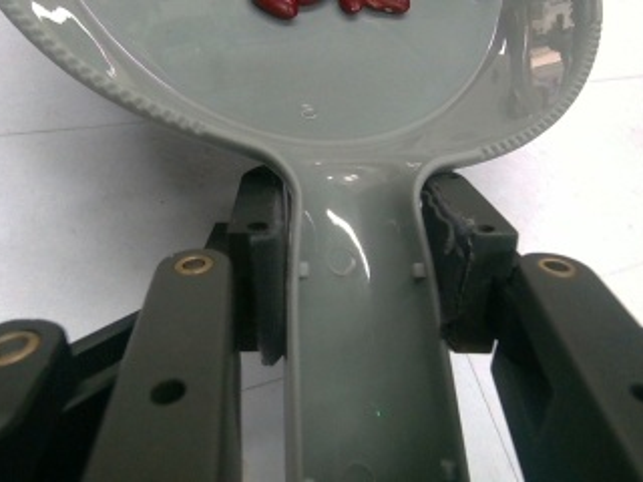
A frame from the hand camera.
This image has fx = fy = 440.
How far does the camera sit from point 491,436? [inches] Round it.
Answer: 5
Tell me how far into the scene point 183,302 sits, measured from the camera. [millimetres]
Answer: 66
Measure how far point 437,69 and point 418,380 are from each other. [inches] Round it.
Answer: 4
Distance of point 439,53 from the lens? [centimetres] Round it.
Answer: 13
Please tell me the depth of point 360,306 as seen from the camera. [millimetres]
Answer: 86
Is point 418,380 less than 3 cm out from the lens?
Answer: no
